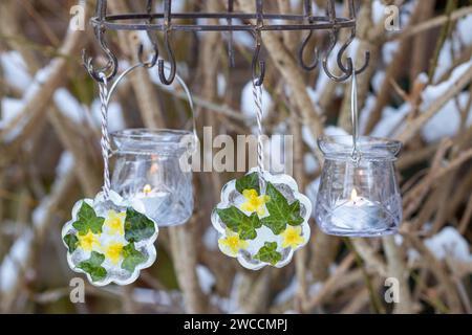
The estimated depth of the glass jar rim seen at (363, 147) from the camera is one thousand sixteen millimetres.
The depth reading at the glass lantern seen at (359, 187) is one thousand three millimetres.
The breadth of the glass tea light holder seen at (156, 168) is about sixty-three millimetres.
